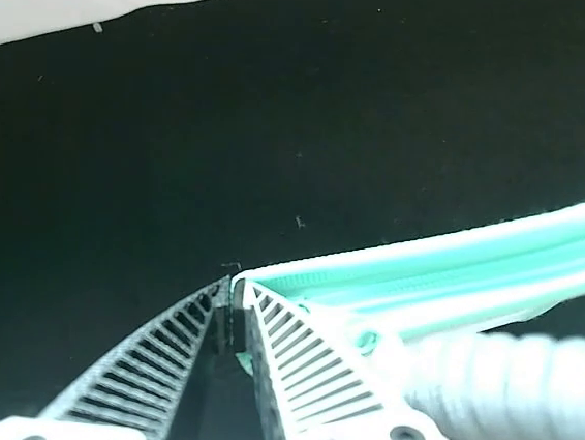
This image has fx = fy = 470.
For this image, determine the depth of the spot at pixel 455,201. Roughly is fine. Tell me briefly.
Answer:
Roughly 0.29 m.
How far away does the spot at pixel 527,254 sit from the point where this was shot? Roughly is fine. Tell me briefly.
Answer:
Close to 0.17 m.
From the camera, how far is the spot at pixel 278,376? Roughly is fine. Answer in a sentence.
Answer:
The camera is 0.10 m from the spot at pixel 278,376.
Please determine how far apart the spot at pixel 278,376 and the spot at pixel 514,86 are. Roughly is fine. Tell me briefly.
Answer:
Somewhere around 0.26 m.
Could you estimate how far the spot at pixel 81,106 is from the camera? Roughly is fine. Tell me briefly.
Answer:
Roughly 0.30 m from the viewpoint.
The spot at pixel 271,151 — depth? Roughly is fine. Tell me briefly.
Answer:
Depth: 0.30 m.
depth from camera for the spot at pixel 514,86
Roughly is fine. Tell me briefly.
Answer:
Looks like 0.29 m.
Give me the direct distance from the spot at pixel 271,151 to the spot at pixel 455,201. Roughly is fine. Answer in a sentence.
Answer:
They're about 0.12 m apart.
